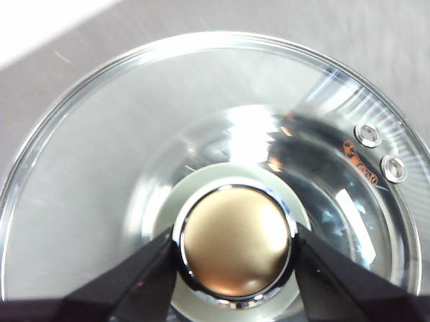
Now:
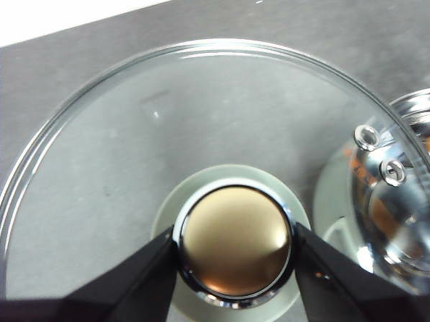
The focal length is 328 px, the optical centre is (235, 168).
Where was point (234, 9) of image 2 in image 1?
[52, 71]
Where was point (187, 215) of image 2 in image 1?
moved
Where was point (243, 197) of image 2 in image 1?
moved
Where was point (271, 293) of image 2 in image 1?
moved
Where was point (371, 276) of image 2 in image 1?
on the gripper
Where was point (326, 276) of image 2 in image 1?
on the gripper
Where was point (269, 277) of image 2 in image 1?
moved
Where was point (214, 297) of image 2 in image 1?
moved
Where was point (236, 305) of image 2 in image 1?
moved
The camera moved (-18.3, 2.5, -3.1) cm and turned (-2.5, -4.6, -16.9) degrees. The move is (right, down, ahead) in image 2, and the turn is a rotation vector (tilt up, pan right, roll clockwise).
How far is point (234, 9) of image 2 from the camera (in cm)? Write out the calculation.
Same point in image 1: (52, 71)
Lens distortion: small
Corrected for the turn = (52, 71) rotated by (2.5, 4.6, 16.9) degrees = (119, 15)
Shift in x = 119 - 234 = -115 px
Pixels from centre = 119 - 235 = -116 px
Depth = (focal length · move right - pixels from centre · move ahead) / shift = (328 · (-18.3) - (-116) · (-3.1)) / (-115) = (-6002.4 - 359.6) / (-115) = -6362 / (-115) = 55.3 cm
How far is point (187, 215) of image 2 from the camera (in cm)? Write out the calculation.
Same point in image 1: it moved, so can't triangulate
Estimated depth ≈ 11.3 cm
